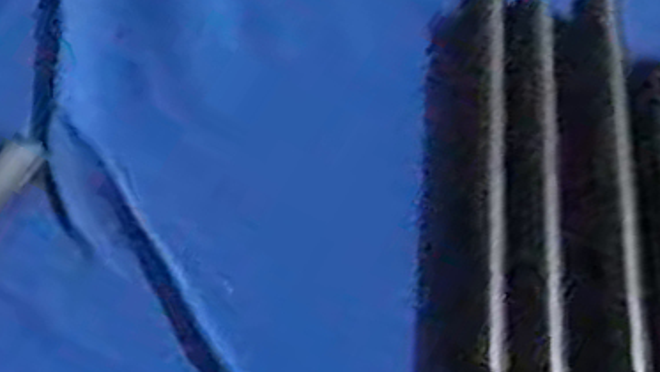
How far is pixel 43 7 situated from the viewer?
55.5 centimetres

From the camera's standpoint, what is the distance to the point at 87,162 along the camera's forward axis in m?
0.50

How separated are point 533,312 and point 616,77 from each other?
0.477ft

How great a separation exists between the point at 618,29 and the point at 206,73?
0.695 ft

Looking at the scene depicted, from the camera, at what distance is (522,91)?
0.55m

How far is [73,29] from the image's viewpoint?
53.7 centimetres

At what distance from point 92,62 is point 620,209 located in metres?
0.26

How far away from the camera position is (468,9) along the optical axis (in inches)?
23.05

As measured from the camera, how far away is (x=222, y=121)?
53.3 cm

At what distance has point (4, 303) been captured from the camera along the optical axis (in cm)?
47.4

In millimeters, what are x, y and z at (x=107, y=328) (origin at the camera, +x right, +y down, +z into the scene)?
(-98, 63, 476)

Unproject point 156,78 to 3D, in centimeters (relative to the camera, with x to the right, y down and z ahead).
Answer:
(-8.6, -5.3, 53.5)

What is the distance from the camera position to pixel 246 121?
536 millimetres

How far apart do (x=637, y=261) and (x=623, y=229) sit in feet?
0.05

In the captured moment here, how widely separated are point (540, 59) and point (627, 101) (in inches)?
1.79

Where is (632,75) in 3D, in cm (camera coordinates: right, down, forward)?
(14.8, -5.6, 56.5)

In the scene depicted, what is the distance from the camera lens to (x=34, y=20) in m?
0.55
